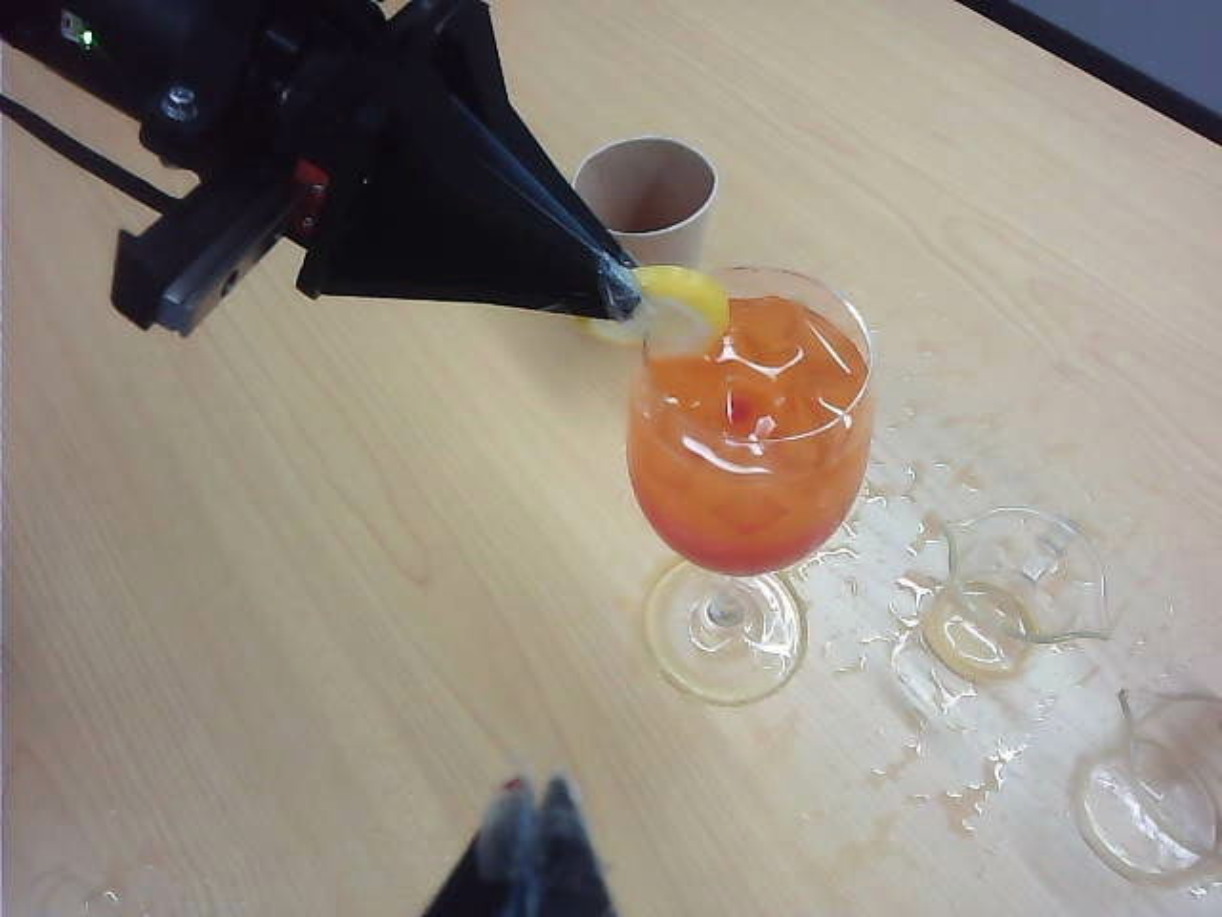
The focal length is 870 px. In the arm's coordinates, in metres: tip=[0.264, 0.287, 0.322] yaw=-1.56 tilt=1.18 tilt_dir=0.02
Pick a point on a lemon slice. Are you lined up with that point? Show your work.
Lemon slice: pixel (680, 314)
Going straight down, the gripper lands: below the picture
Error right in the picture ≈ 0.021 m
Error up in the picture ≈ 0.148 m
Picture right, in the arm's axes = (cos(yaw), sin(yaw)) = (cos(-1.56), sin(-1.56)) = (0.011, -1.000)
Picture up, in the arm's axes = (-sin(yaw), cos(yaw)) = (1.000, 0.011)
Move = error right × picture right + error up × picture up = 0.021 × (0.011, -1.000) + 0.148 × (1.000, 0.011) = (0.148, -0.019) m
Goal = tip + move = (0.264, 0.287) + (0.148, -0.019) = (0.412, 0.268) m
Length of the move = √(0.148² + (-0.019)²) = 0.149 m
Lined up (within 0.02 m)? 0.149 ≥ 0.02, so no
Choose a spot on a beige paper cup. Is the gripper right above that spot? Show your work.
Beige paper cup: pixel (652, 186)
Going straight down, the gripper lands: below the picture
Error right in the picture ≈ 0.013 m
Error up in the picture ≈ 0.378 m
Picture right, in the arm's axes = (cos(yaw), sin(yaw)) = (cos(-1.56), sin(-1.56)) = (0.011, -1.000)
Picture up, in the arm's axes = (-sin(yaw), cos(yaw)) = (1.000, 0.011)
Move = error right × picture right + error up × picture up = 0.013 × (0.011, -1.000) + 0.378 × (1.000, 0.011) = (0.378, -0.009) m
Goal = tip + move = (0.264, 0.287) + (0.378, -0.009) = (0.642, 0.278) m
Length of the move = √(0.378² + (-0.009)²) = 0.378 m
Lined up (within 0.02 m)? 0.378 ≥ 0.02, so no
